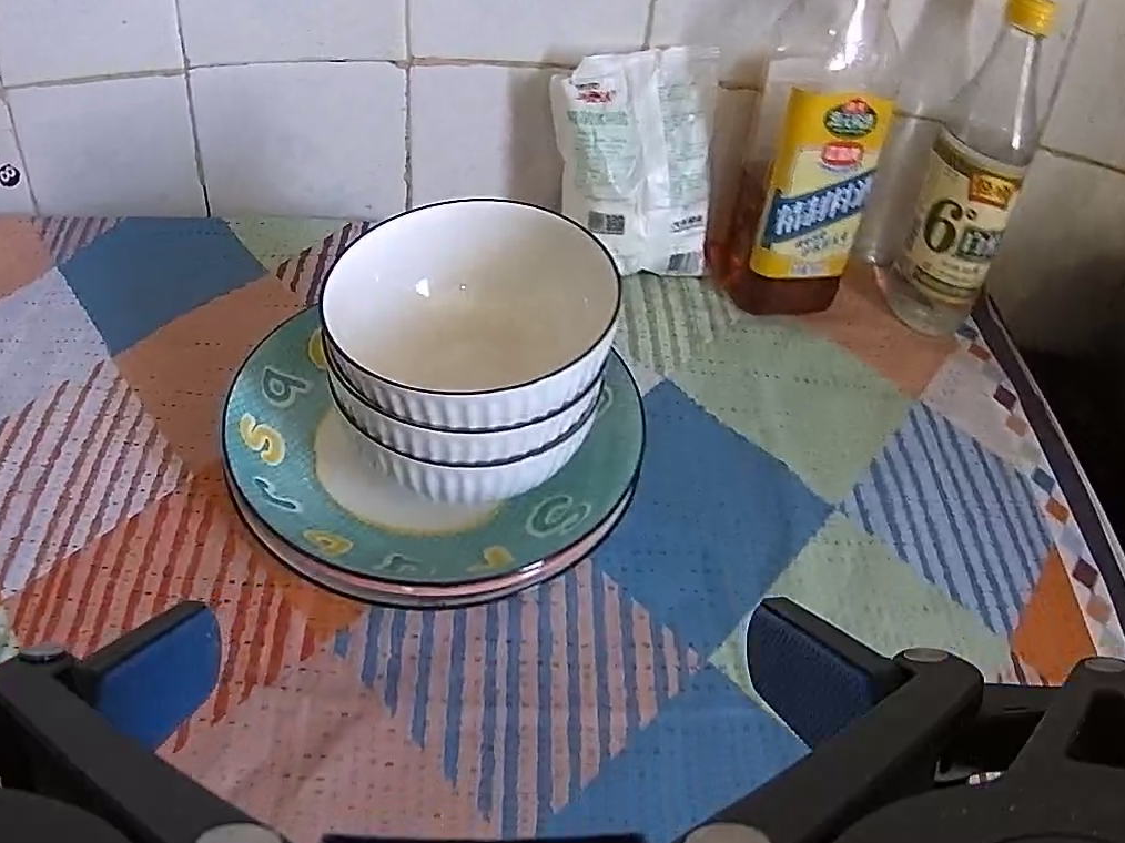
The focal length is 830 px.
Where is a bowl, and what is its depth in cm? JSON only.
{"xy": [472, 311], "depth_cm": 35.8}
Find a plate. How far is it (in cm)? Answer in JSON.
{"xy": [305, 481], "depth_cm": 39.2}
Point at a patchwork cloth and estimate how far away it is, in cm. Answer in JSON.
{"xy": [34, 376], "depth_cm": 47.3}
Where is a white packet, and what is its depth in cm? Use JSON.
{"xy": [632, 115], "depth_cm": 48.2}
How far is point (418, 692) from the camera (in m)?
0.345
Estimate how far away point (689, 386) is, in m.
0.480
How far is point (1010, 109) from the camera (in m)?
0.414
